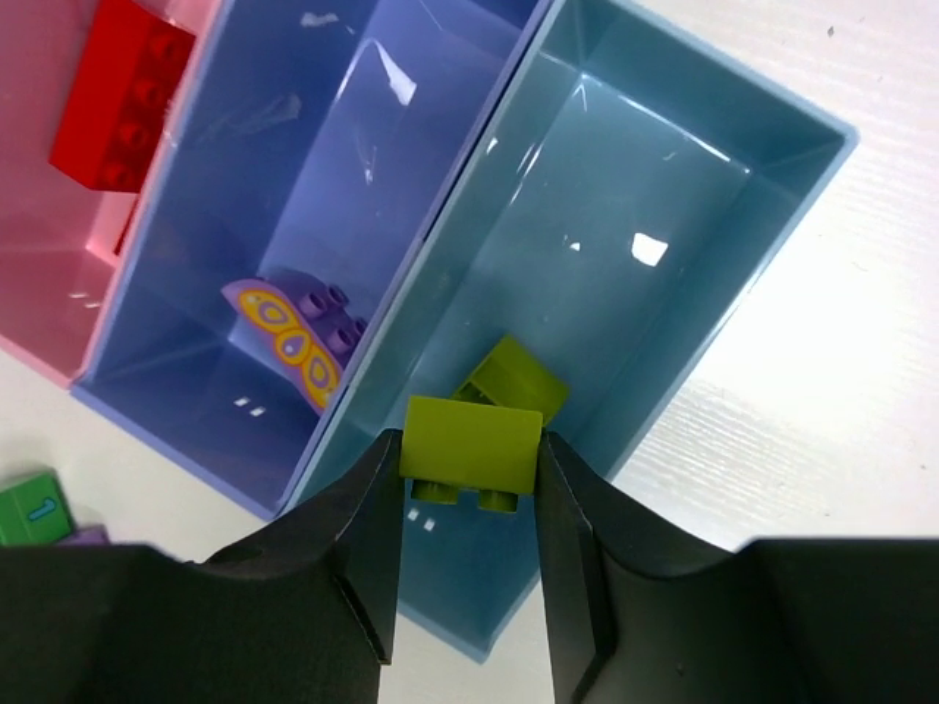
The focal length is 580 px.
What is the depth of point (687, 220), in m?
0.197
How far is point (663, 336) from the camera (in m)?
0.180
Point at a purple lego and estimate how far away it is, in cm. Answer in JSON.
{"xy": [298, 311], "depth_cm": 19.7}
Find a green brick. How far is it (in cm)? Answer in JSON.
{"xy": [34, 512], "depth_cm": 26.0}
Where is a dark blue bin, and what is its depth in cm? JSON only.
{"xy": [333, 118], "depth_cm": 21.2}
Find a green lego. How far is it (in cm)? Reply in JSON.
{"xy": [458, 446], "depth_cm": 13.1}
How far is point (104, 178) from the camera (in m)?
0.203
